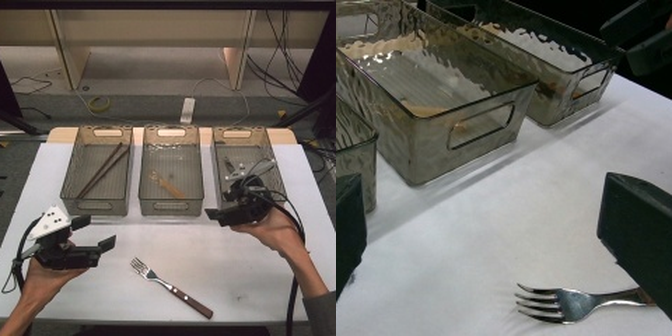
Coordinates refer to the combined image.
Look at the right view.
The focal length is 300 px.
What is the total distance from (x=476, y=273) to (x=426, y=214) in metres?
0.065

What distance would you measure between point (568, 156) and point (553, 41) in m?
0.235

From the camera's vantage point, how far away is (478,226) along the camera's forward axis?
256 millimetres

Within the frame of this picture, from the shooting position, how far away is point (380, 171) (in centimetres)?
27.2

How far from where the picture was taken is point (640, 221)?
86 mm

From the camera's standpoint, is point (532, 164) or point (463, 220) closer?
point (463, 220)

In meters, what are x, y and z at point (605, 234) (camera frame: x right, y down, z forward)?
(0.031, 0.021, 0.100)

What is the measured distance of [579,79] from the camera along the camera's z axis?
36.6cm

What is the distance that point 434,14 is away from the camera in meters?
0.437

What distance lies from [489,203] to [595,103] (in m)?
0.283

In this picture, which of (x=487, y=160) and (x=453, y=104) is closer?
(x=487, y=160)

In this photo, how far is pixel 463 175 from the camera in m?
0.296

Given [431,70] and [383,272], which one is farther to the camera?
[431,70]

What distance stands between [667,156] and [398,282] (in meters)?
0.360

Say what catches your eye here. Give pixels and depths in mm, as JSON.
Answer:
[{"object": "tines", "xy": [541, 301], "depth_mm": 221}]

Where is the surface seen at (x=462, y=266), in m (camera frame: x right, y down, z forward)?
(-0.031, 0.074, 0.225)

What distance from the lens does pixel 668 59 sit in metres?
0.253

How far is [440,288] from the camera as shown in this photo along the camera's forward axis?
0.207 metres
